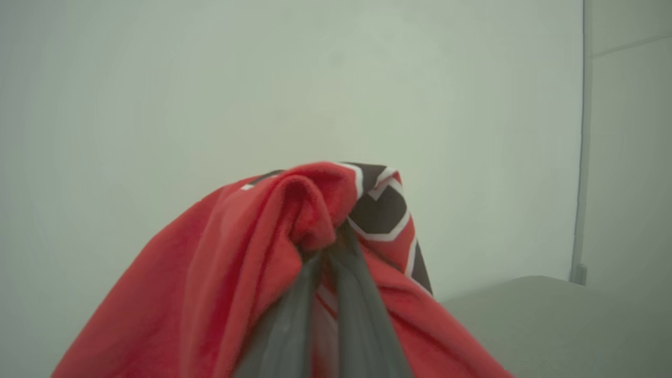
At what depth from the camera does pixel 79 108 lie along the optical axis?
37.4cm

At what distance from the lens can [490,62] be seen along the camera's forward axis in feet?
1.858

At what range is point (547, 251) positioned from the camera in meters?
0.762

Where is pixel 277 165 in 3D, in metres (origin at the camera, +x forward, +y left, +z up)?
(0.493, 0.113, 0.086)

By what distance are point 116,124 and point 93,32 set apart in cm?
13.9

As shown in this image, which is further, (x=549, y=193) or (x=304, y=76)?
(x=549, y=193)

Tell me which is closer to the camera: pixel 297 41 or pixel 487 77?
pixel 297 41

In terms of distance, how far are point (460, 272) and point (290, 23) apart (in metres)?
0.677

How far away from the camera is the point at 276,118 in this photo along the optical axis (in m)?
0.481

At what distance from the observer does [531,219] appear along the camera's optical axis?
706mm

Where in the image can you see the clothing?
[252, 252]

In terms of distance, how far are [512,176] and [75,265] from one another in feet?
3.045

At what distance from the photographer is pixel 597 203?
2.421 feet

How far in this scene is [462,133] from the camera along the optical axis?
58.5cm

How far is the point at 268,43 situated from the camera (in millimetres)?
450

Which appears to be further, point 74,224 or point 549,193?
point 549,193

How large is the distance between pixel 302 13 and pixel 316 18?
0.090 feet

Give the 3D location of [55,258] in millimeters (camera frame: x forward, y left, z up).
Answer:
(389, 455, -80)
